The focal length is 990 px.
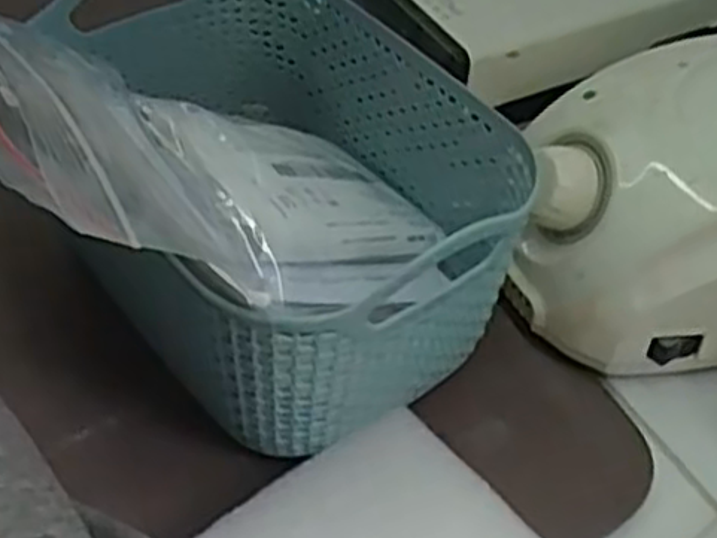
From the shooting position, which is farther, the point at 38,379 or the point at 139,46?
the point at 139,46

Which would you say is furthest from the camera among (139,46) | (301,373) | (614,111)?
(139,46)

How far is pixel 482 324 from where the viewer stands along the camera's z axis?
329 millimetres

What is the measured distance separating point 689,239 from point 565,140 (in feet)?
0.18

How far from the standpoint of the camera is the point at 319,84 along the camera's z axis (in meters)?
0.39

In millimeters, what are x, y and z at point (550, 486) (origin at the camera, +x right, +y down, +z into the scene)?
(62, 70, 321)

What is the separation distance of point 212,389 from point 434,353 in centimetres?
6.9

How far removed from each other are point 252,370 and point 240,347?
1.0cm

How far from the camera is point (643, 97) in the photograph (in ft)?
1.11

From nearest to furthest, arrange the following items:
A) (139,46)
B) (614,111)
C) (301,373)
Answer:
(301,373), (614,111), (139,46)

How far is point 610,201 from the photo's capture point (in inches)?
12.93

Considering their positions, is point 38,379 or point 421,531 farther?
point 38,379

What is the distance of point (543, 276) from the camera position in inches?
13.61

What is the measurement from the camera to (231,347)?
270 millimetres

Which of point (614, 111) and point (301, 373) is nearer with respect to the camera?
point (301, 373)

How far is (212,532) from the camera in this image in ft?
0.94

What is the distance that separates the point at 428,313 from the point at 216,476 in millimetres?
88

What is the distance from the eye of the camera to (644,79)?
34.5 cm

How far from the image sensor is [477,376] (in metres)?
0.35

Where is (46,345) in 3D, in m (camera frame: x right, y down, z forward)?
(-0.108, 0.026, 0.348)

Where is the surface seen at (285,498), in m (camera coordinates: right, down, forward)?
(-0.022, 0.068, 0.297)

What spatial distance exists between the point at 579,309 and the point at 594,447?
0.05m

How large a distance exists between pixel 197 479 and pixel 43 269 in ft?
0.34
